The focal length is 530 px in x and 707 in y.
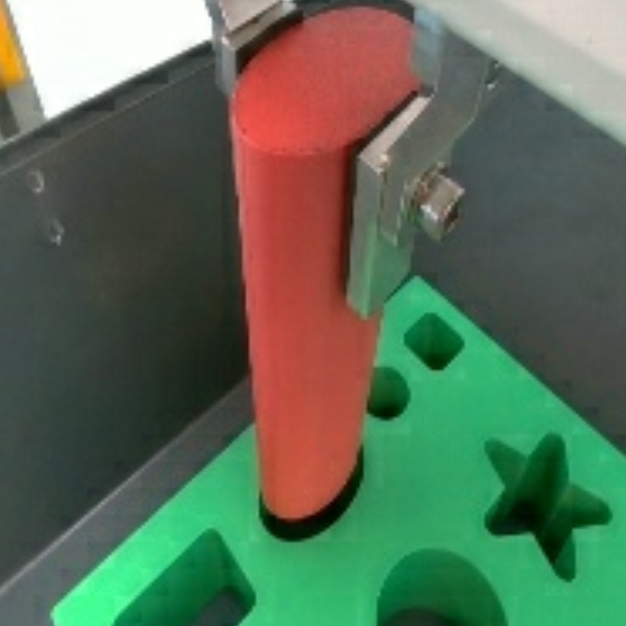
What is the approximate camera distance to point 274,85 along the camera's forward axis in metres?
0.123

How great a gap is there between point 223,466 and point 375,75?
0.549 ft

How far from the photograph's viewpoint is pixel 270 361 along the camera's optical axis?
161mm

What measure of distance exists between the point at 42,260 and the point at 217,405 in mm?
124

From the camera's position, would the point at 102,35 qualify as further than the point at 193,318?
Yes

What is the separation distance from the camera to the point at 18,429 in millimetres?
253

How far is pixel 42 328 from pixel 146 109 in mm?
95

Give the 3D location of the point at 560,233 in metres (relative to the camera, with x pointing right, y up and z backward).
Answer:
(0.142, 0.034, -0.307)

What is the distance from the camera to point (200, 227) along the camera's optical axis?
292 mm

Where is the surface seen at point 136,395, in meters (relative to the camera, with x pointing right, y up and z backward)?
(-0.099, -0.035, -0.291)

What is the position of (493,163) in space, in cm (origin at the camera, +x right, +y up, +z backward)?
(11.2, 7.0, -33.3)

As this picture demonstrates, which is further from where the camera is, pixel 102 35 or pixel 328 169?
pixel 102 35

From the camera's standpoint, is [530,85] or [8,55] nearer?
[8,55]

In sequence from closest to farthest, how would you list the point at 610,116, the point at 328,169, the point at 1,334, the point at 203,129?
1. the point at 610,116
2. the point at 328,169
3. the point at 1,334
4. the point at 203,129

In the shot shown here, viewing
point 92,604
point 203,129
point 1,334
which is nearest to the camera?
point 92,604

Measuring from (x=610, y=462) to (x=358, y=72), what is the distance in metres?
0.202

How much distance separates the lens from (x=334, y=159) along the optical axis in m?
0.115

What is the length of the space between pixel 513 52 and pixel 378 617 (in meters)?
0.196

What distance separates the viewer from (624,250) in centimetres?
28.7

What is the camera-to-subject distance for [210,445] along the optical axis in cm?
31.0

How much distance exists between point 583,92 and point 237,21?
8.5 centimetres

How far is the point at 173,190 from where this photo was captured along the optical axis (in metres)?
0.276

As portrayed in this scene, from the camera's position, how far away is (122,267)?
26.9 cm
